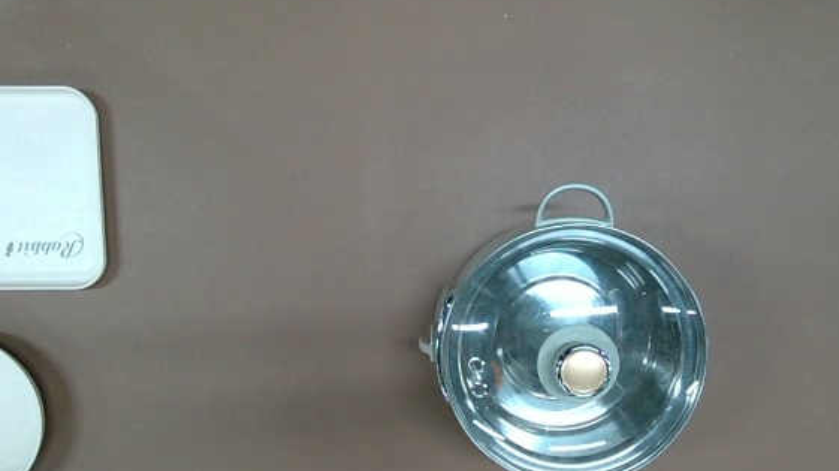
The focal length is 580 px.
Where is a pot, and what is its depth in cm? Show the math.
Location: (566, 344)
Edge pixels: (476, 445), (664, 257)
Span in the image = sqrt((664 - 476)^2 + (445 - 257)^2) = 266 px
True span ≈ 24.6 cm
Depth = focal length * true span / span in the image = 580 * 24.6 / 266 = 53.6 cm
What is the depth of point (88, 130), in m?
0.63
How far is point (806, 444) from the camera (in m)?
0.67
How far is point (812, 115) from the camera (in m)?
0.64
